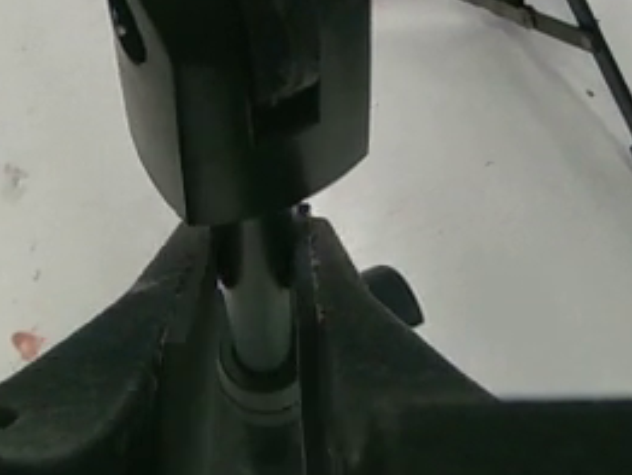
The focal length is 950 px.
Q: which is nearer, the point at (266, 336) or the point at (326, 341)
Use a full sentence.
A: Of the point at (266, 336) and the point at (326, 341), nearest the camera position is the point at (326, 341).
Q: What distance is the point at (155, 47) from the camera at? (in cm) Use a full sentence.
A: From where the picture was taken, the point at (155, 47) is about 9.7 cm away.
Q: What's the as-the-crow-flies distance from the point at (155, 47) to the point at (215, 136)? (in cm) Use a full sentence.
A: The point at (215, 136) lies at a distance from the point at (155, 47) of about 1.4 cm.
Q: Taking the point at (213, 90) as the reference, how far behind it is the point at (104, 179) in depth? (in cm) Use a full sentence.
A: The difference in camera distance, the point at (104, 179) minus the point at (213, 90), is 29.5 cm.
